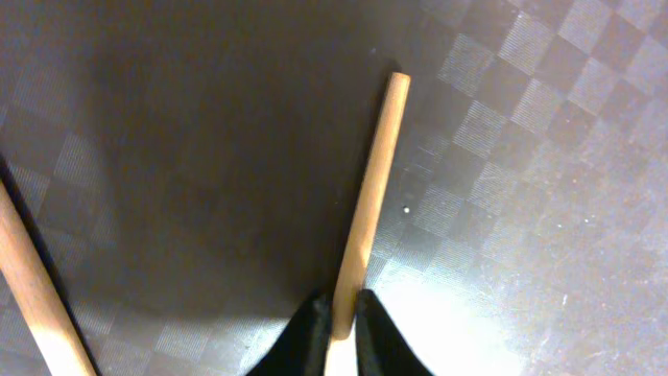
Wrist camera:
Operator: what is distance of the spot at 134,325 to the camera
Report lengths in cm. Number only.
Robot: 9.2
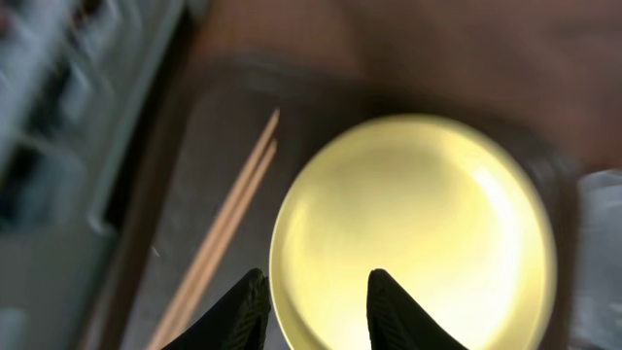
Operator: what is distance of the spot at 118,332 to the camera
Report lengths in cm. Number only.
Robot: 19.3
